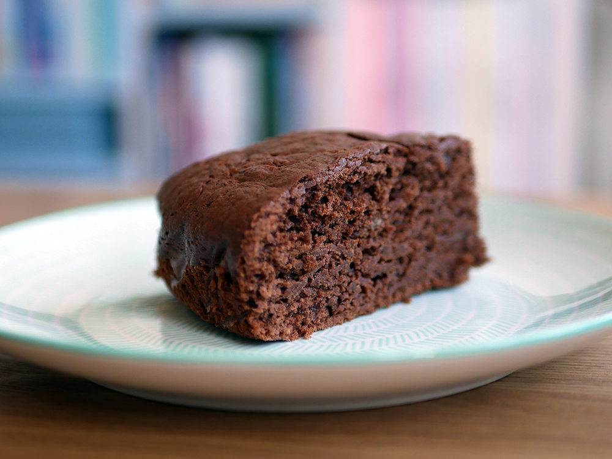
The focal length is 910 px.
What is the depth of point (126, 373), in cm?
18.2
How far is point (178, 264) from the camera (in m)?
0.25
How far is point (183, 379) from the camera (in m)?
0.18
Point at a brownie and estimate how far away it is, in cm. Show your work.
Pixel: (317, 229)
Edge pixels: (158, 256), (474, 202)
Apparent size = √((474 − 158)² + (256 − 202)²) = 321 px
Real size ≈ 8.8 cm
Depth = focal length × real size / apparent size = 910 × 8.8 / 321 = 24.9 cm
